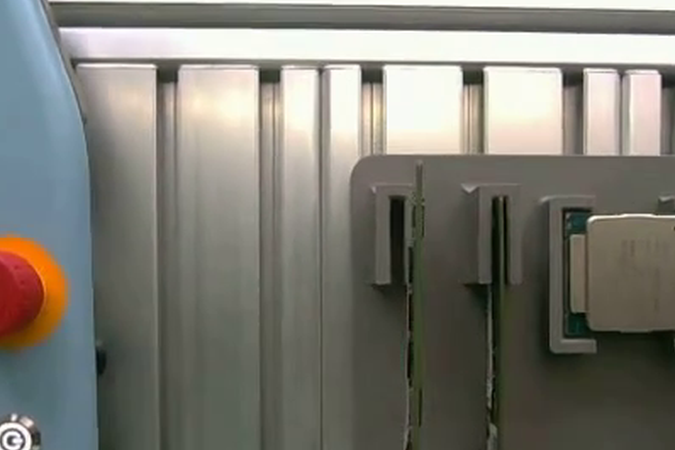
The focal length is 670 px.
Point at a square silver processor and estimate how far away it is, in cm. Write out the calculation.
Position in the image: (636, 275)
Edge pixels: (629, 214), (633, 331)
Apparent size = √((633 - 629)² + (331 - 214)²) = 117 px
Real size ≈ 4.3 cm
Distance from the camera = focal length · real size / apparent size = 670 · 4.3 / 117 = 24.6 cm
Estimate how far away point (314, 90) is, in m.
0.26
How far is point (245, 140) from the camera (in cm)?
26.1
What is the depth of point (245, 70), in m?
0.26
